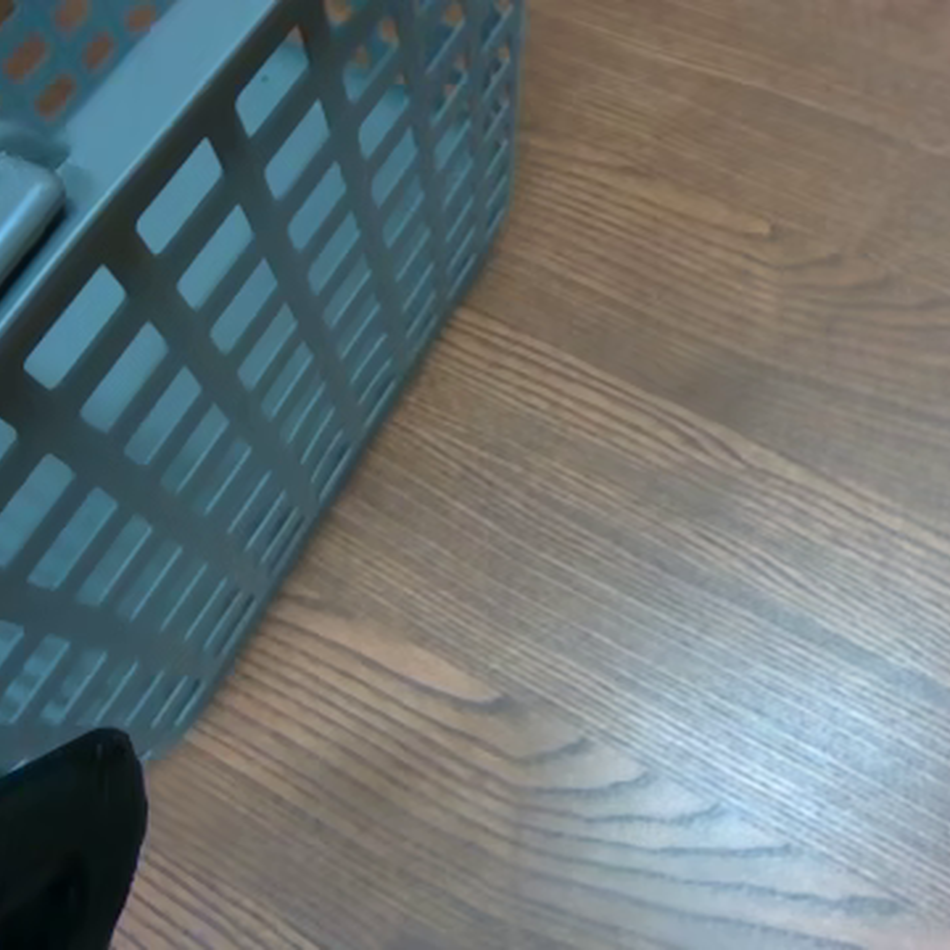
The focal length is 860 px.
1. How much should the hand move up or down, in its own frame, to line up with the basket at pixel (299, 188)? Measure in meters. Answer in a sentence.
Shift 0.042 meters up.
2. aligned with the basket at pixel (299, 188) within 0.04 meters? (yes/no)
No.
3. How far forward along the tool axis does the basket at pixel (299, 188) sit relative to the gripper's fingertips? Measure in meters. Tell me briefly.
0.163 meters or so.
